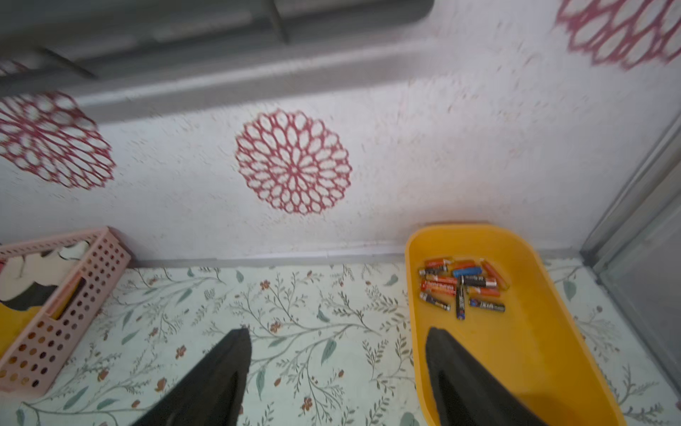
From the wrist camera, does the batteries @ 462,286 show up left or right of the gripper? To grasp the batteries @ 462,286, the jaws have to slide right.
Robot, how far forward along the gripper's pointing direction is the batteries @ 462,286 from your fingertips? Ignoring sideways offset, the batteries @ 462,286 is ahead of the fingertips along the tool axis by 20.9 cm.
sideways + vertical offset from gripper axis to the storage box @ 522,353 In the gripper's own frame, pointing the fingers straight at the storage box @ 522,353 calls for a shift of 22.9 cm to the right and 19.4 cm down.
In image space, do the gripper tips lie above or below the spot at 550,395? In the picture, the gripper tips are above the spot at 550,395.
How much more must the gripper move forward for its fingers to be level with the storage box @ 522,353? Along where the gripper points, the separation between its tips and the storage box @ 522,353 is 12.8 cm.
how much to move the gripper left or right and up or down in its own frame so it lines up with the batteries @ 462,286 To line the gripper up with the batteries @ 462,286 in its own frame, it should move 18.5 cm to the right and 16.8 cm down.
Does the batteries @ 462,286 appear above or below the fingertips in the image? In the image, the batteries @ 462,286 is above the fingertips.
